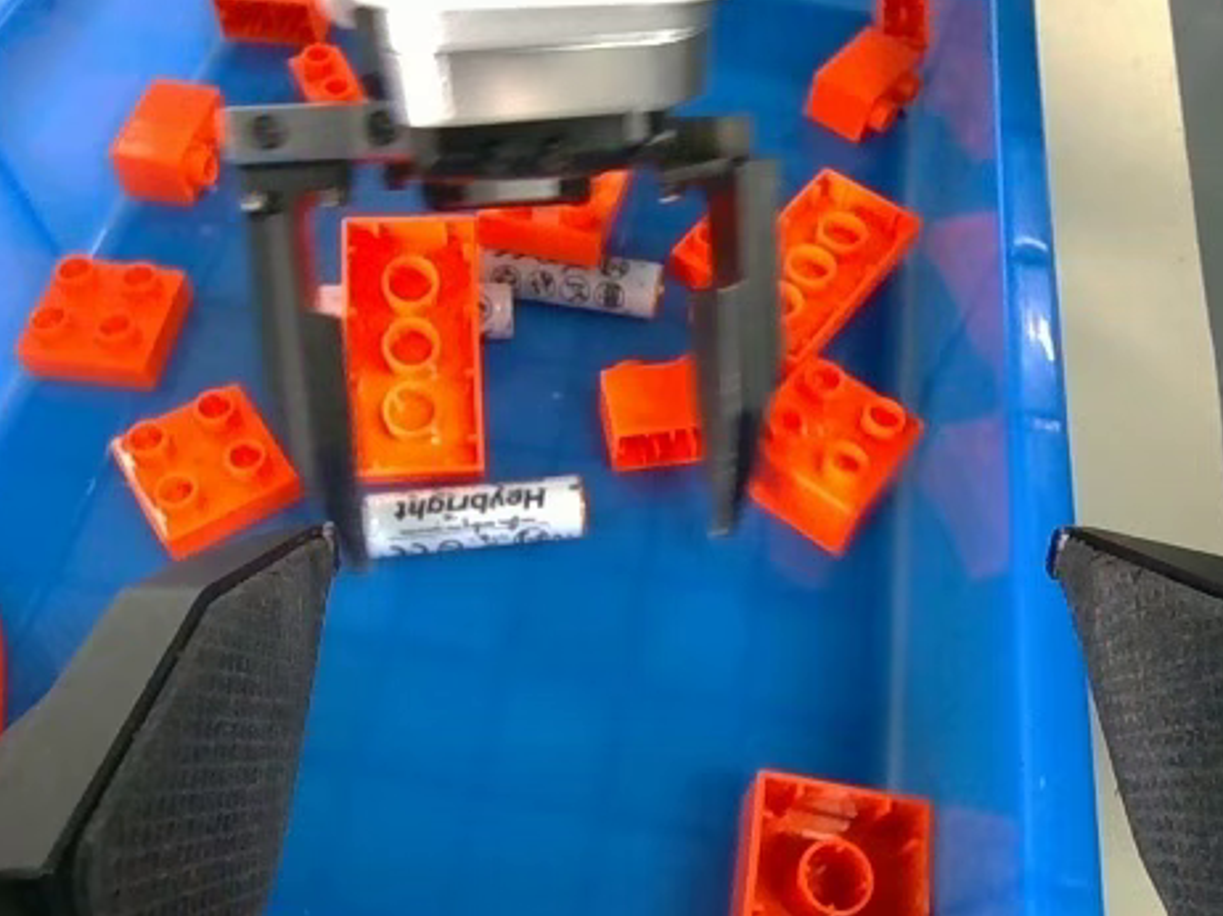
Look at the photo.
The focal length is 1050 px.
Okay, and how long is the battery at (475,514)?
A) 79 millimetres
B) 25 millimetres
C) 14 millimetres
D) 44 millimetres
D)
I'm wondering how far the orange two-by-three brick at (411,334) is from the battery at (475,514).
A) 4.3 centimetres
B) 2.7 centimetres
A)
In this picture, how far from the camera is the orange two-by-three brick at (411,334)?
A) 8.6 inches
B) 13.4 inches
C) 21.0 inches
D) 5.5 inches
A)
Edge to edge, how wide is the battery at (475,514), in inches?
0.5 inches
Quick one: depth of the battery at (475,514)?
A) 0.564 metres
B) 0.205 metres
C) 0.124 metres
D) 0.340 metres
B)
